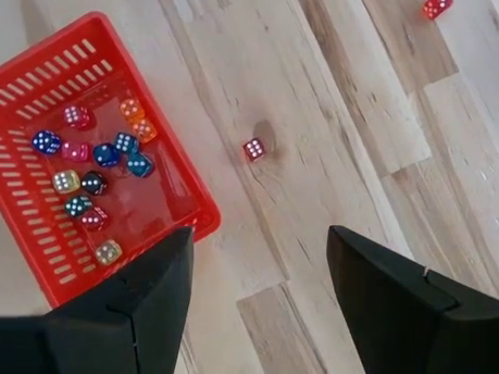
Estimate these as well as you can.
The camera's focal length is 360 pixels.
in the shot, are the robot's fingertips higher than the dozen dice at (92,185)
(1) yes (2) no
(2) no
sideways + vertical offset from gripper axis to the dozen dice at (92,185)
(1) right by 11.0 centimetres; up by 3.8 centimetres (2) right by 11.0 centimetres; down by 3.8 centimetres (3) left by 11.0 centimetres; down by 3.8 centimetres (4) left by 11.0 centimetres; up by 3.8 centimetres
(3) left by 11.0 centimetres; down by 3.8 centimetres
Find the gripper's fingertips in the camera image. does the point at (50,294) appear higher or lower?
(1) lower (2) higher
(1) lower
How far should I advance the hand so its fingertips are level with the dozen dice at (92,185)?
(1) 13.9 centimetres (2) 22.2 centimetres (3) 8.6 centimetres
(1) 13.9 centimetres
